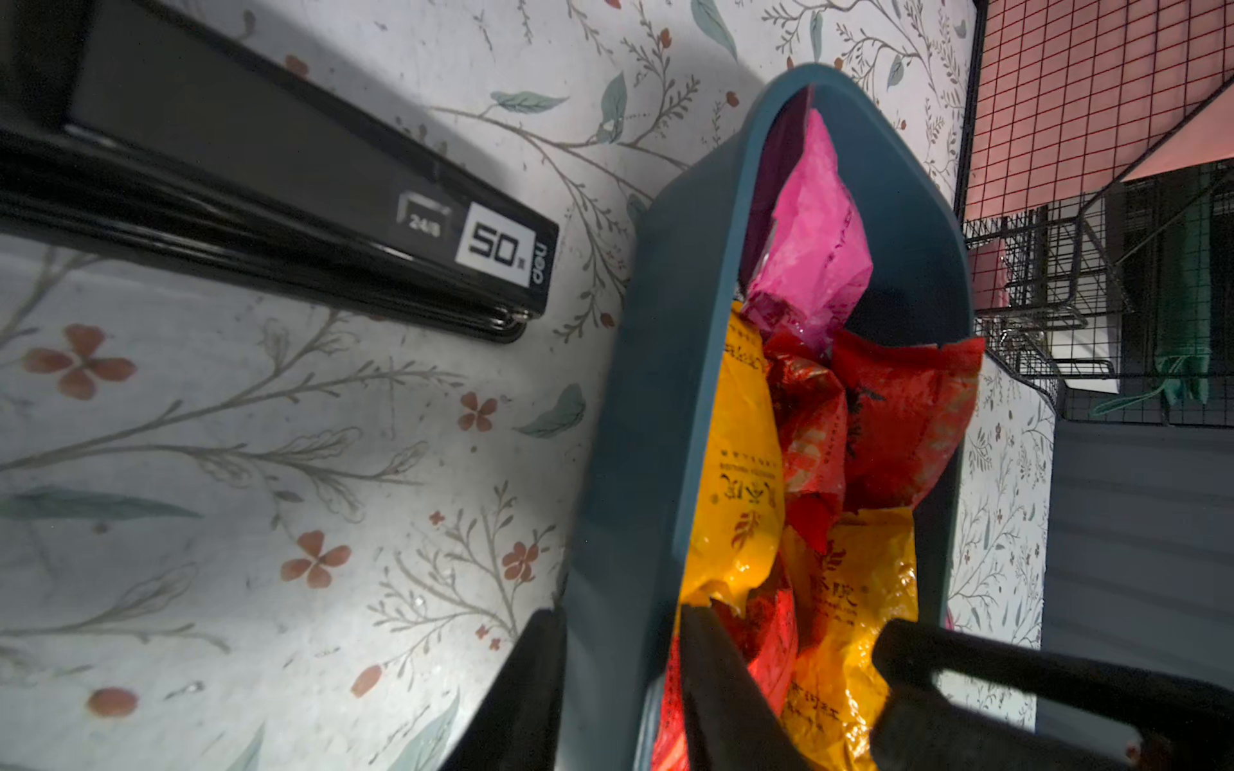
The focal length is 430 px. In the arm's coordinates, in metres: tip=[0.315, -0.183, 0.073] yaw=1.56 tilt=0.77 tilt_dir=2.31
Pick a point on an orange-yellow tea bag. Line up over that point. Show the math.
Orange-yellow tea bag: at (739, 509)
Going straight down, the gripper lands at: (512, 552)
Offset right in the picture ≈ 0.049 m
Offset up in the picture ≈ 0.018 m
Picture right, in the arm's axes = (cos(yaw), sin(yaw)) = (cos(1.56), sin(1.56)) = (0.011, 1.000)
Picture up, in the arm's axes = (-sin(yaw), cos(yaw)) = (-1.000, 0.011)
Move = offset right × picture right + offset up × picture up = 0.049 × (0.011, 1.000) + 0.018 × (-1.000, 0.011) = (-0.017, 0.049) m
Target = tip + move = (0.315, -0.183) + (-0.017, 0.049) = (0.298, -0.134) m
Length of the move = √((-0.017)² + 0.049²) = 0.052 m
Already lined up (within 0.02 m)? 0.052 ≥ 0.02, so no
